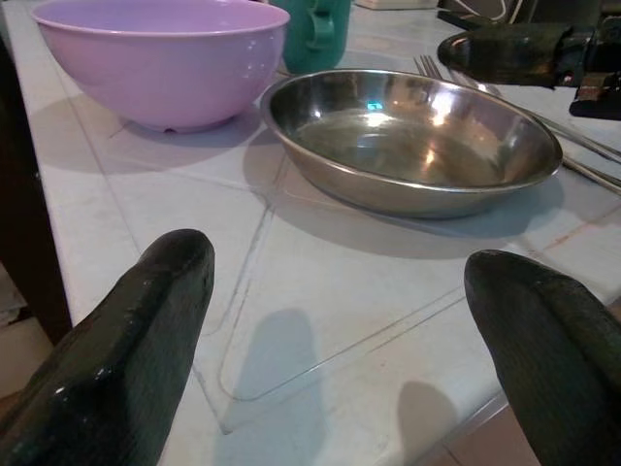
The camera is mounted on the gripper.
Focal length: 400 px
The range from the camera to the spot at pixel column 413, row 91 is 27.0 centimeters.
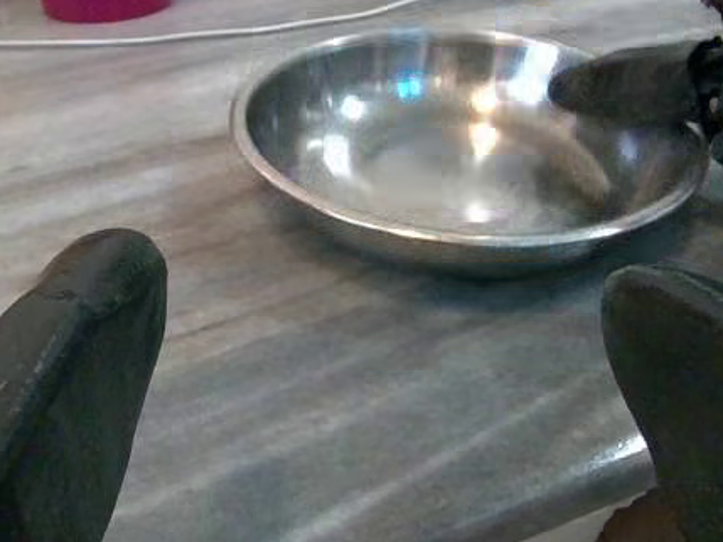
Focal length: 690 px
The range from the camera to the spot at pixel column 442, row 389 is 17.2 centimeters.
